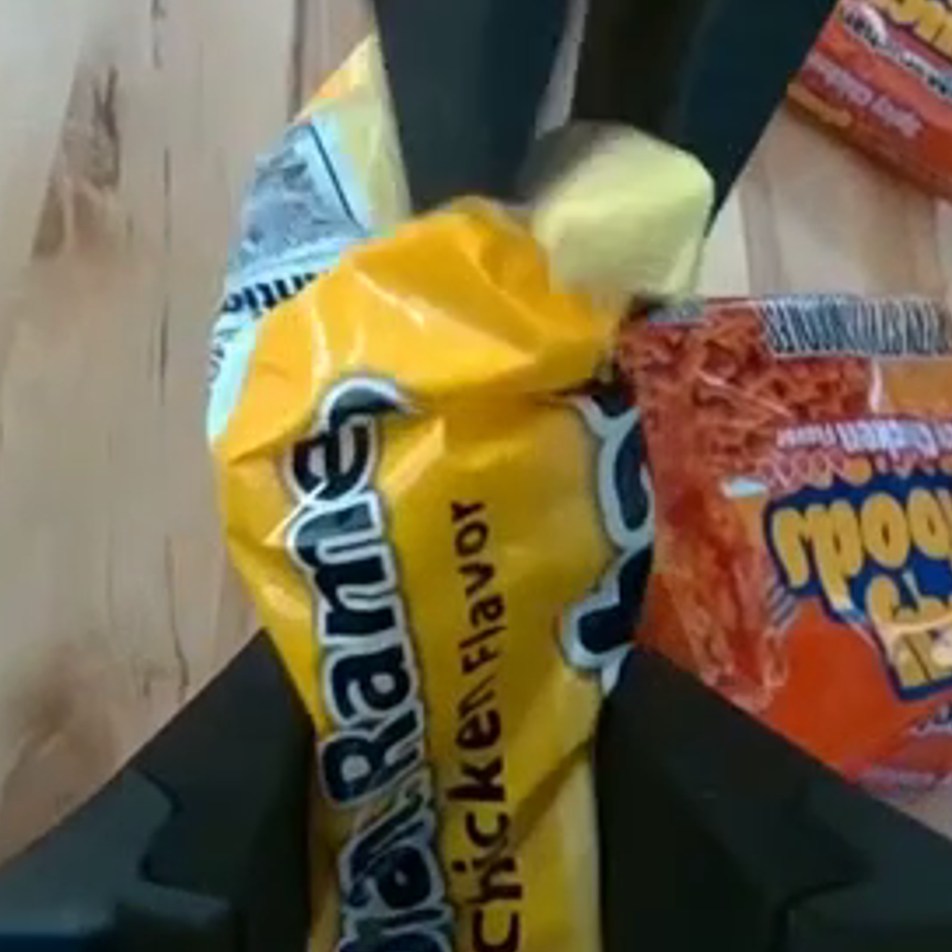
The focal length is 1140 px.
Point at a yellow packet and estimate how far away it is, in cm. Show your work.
Location: (428, 453)
Edges: (264, 622), (646, 570)
Size in pixels = √((646 − 264)² + (622 − 570)²) = 386 px
Real size ≈ 2.8 cm
Depth = focal length × real size ÷ size in pixels = 1140 × 2.8 ÷ 386 = 8.3 cm
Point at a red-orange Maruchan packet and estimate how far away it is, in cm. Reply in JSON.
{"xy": [848, 600], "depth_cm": 21.4}
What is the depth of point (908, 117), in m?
0.321
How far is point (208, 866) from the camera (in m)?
0.061
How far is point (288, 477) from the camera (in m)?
0.080
